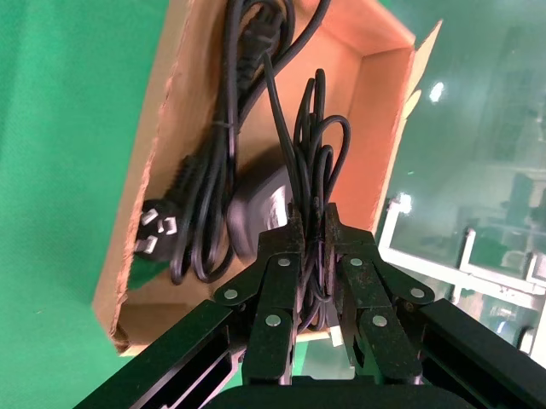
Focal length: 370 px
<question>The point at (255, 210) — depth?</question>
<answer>246 millimeters.</answer>
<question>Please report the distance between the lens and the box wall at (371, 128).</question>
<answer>313 millimeters.</answer>
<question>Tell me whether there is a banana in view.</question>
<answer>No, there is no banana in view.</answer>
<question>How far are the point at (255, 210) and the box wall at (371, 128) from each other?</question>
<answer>135 millimeters.</answer>
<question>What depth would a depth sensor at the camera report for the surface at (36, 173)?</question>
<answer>194 millimeters.</answer>
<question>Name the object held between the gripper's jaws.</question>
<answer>It is a bundled black cable.</answer>
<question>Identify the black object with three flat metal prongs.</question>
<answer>It is a power plug.</answer>
